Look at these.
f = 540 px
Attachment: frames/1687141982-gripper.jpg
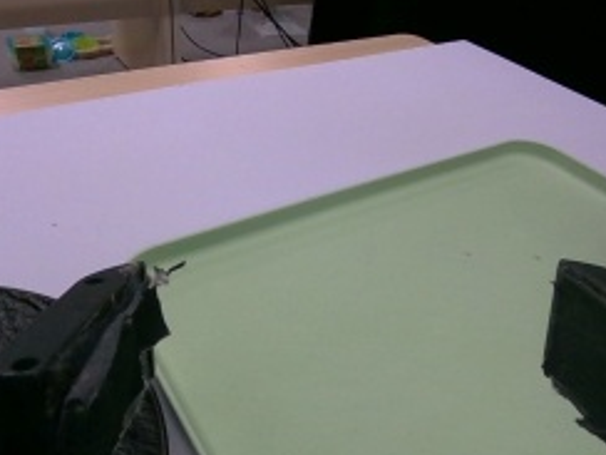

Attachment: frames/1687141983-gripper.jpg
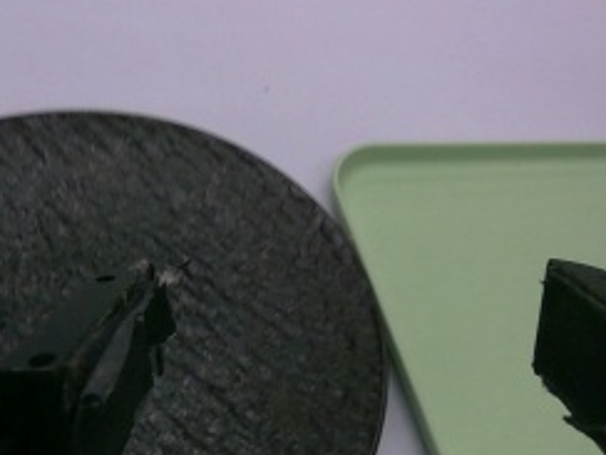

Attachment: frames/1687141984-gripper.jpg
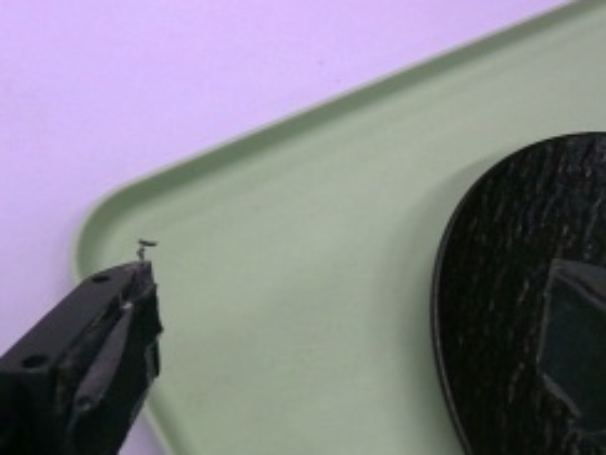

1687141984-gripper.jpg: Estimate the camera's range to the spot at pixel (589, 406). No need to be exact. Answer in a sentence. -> Along the camera's viewing axis, the spot at pixel (589, 406) is 8 cm out.
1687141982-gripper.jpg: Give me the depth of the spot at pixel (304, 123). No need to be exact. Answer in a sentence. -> The z-distance from the camera to the spot at pixel (304, 123) is 48 cm.
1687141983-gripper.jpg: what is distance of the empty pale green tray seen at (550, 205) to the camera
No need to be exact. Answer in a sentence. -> Looking through the camera, the empty pale green tray seen at (550, 205) is about 31 cm away.
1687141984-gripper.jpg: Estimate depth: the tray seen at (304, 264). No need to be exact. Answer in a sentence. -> The tray seen at (304, 264) is at a depth of 22 cm.
